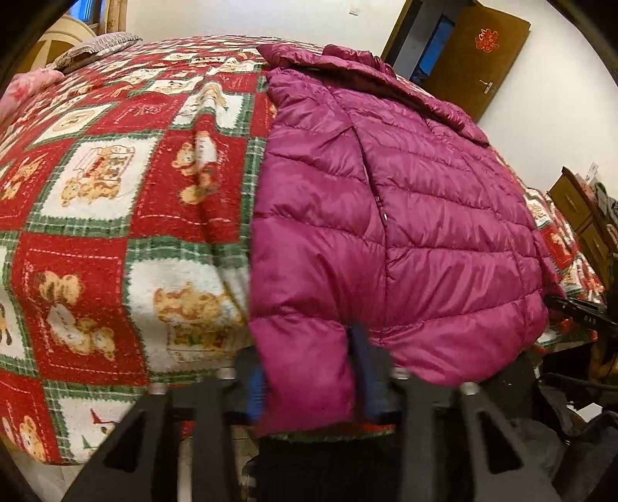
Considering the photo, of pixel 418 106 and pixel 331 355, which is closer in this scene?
pixel 331 355

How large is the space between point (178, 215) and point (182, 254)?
2.3 centimetres

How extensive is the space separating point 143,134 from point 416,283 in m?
0.214

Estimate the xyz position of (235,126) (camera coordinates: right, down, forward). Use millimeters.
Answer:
(-58, -107, 154)

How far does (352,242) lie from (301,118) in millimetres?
117

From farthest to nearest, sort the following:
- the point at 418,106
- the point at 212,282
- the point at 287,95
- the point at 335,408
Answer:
the point at 418,106 → the point at 287,95 → the point at 212,282 → the point at 335,408

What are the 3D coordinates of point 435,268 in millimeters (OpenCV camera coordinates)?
(78, 1, 134)

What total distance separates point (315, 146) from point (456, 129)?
1.028 ft

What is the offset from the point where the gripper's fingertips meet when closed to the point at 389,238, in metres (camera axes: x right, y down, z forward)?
(0.047, -0.051, 0.006)

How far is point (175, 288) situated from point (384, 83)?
1.091 feet

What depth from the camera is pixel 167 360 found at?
0.285 ft

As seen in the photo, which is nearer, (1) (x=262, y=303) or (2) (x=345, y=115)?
(1) (x=262, y=303)

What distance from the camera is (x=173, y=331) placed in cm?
9.0

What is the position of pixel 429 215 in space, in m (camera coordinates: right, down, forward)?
(0.085, -0.036, 0.153)

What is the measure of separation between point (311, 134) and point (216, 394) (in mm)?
166

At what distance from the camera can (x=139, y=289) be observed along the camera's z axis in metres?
0.088

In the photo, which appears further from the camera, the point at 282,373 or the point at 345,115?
the point at 345,115

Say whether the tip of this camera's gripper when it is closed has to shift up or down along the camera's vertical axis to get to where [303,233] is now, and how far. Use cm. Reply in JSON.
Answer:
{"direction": "up", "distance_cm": 5.0}

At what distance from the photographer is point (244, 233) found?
0.116 m

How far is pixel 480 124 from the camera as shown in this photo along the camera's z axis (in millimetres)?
1633

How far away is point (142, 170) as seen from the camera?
111 mm

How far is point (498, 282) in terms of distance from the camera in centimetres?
14.7

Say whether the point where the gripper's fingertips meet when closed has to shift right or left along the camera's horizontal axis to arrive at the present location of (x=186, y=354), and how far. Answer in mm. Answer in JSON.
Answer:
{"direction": "left", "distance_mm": 55}

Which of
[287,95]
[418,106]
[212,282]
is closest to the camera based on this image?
[212,282]

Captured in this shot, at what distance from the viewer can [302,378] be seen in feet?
0.277

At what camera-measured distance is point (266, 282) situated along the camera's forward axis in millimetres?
100

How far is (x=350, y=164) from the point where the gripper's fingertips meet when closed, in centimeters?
11.1
